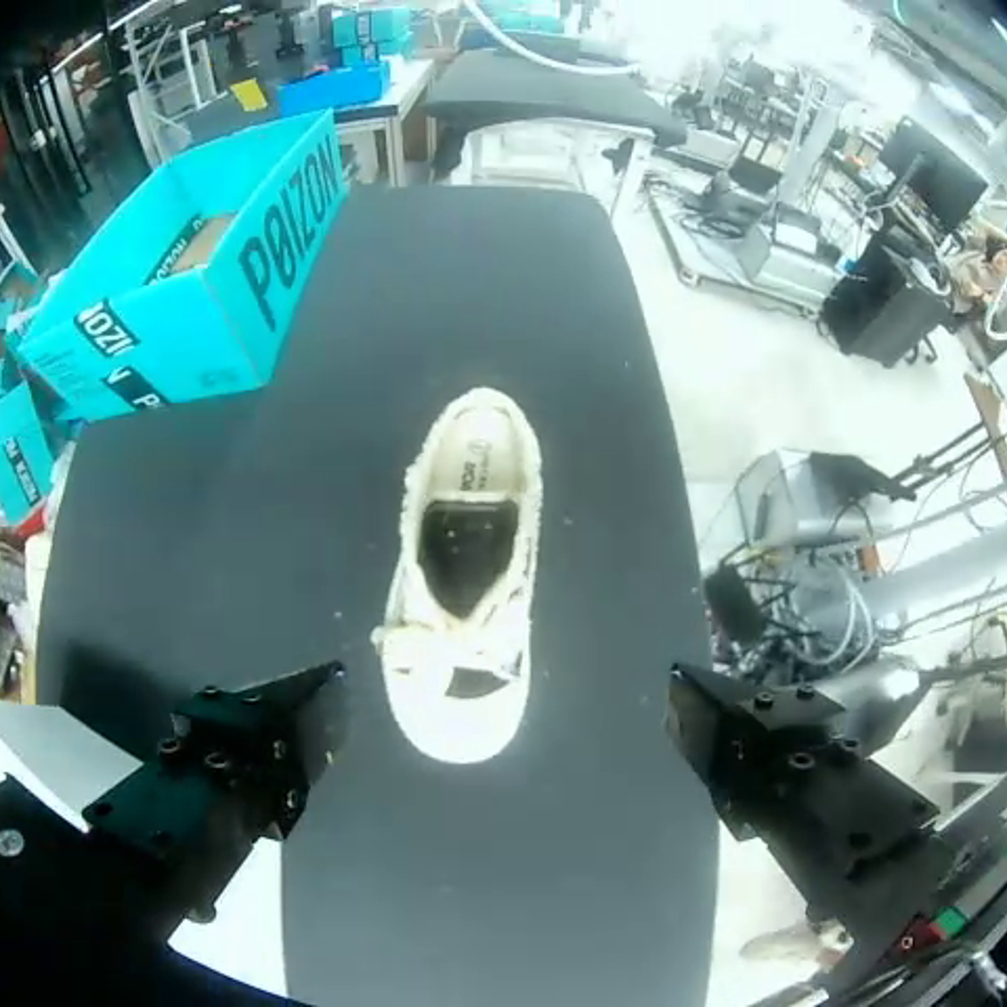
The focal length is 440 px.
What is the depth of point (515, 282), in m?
0.444
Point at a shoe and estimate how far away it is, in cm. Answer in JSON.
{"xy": [454, 640], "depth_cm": 23.4}
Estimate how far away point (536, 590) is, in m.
0.327
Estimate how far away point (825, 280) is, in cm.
137.2
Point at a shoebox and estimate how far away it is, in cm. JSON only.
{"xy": [173, 305], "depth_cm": 24.7}
